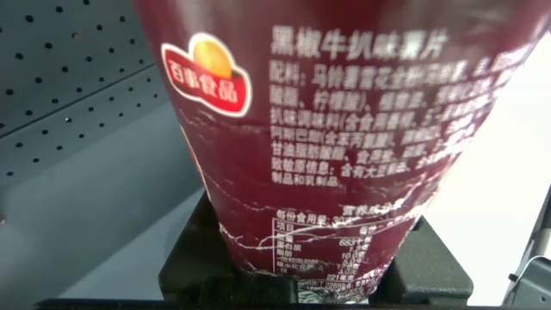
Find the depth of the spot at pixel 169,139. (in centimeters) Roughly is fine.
Approximately 32 centimeters.
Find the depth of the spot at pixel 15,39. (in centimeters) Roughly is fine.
Approximately 23 centimeters.
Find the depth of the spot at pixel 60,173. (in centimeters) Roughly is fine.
Approximately 28 centimeters.
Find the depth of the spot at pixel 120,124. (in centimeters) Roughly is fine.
Approximately 31 centimeters.
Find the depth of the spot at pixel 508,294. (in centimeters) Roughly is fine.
Approximately 33 centimeters.
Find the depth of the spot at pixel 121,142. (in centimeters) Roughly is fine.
Approximately 31 centimeters.
